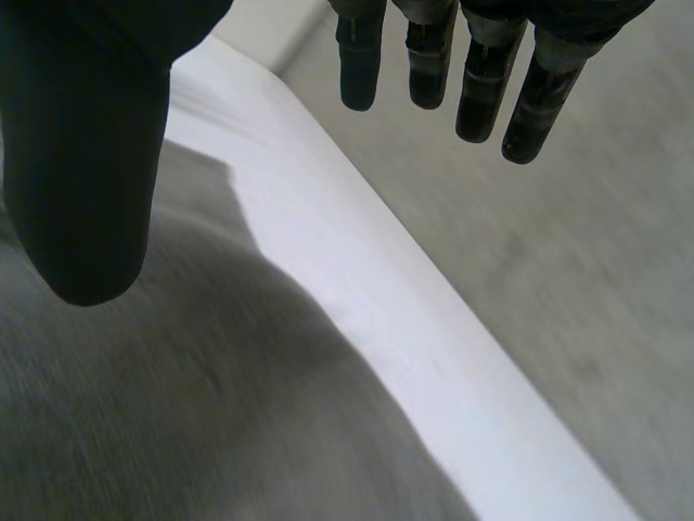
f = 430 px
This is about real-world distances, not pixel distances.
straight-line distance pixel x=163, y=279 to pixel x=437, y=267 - 507 mm
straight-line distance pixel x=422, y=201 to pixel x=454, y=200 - 55 mm
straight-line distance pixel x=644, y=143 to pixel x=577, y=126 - 83 mm
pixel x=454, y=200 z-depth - 667 mm
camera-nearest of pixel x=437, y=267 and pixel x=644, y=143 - Pixel x=644, y=143
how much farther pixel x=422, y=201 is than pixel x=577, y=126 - 118 mm
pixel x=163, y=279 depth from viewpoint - 231 mm
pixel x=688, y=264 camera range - 503 mm
